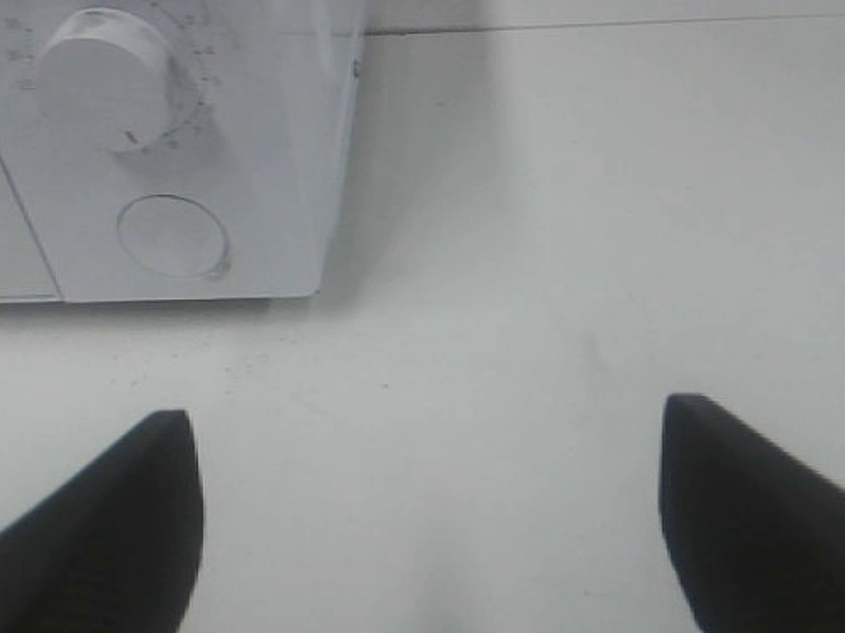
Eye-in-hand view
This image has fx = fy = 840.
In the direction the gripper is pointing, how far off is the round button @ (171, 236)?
About 15.9 cm
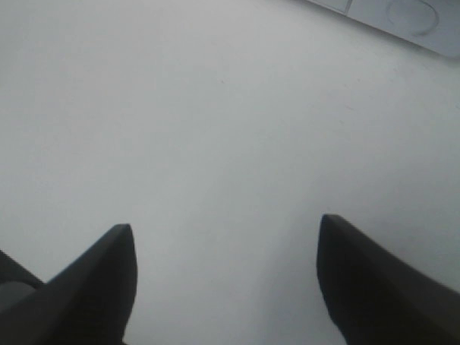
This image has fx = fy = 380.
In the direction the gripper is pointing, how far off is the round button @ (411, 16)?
About 17.9 cm
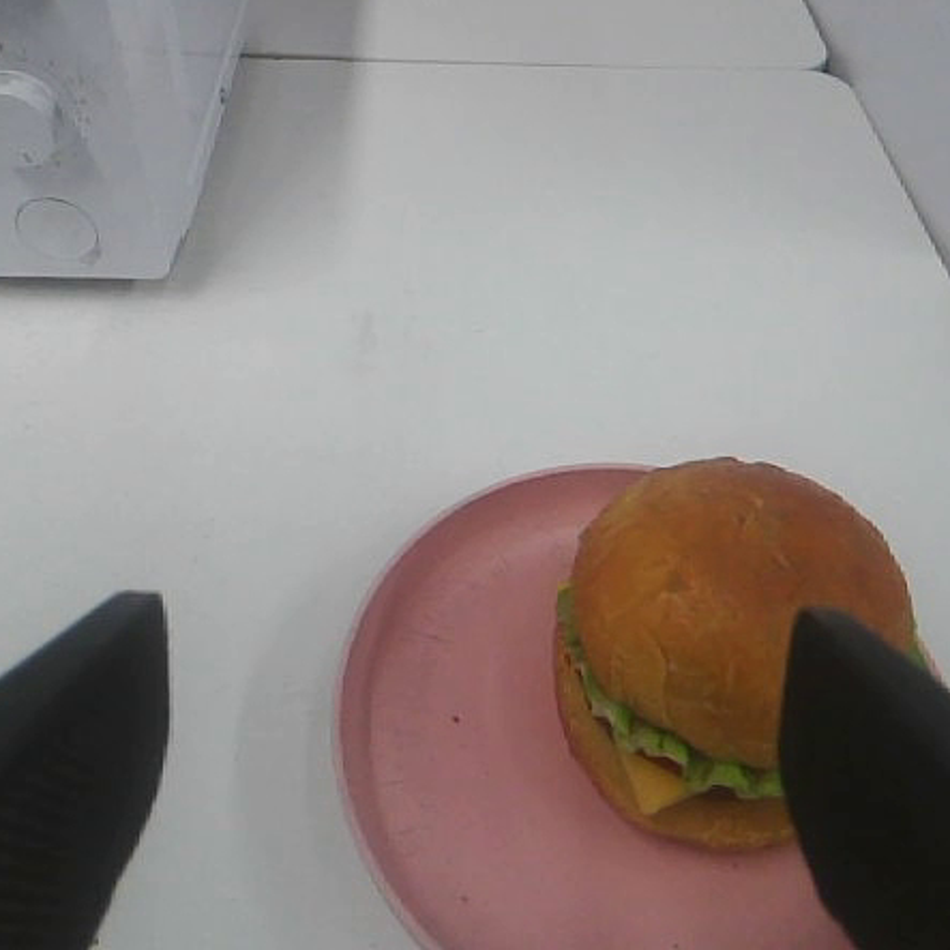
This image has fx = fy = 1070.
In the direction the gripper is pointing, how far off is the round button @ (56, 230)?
About 38.6 cm
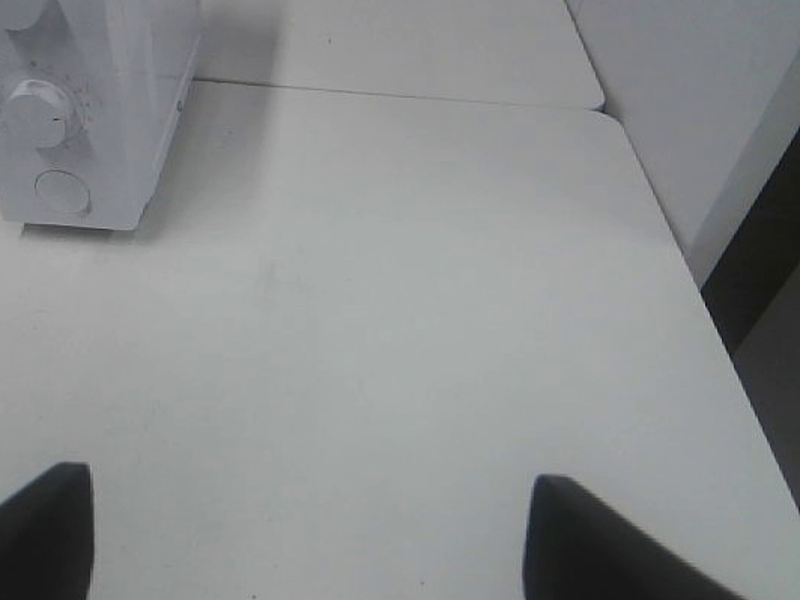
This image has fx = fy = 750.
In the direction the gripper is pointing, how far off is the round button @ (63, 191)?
About 39.4 cm
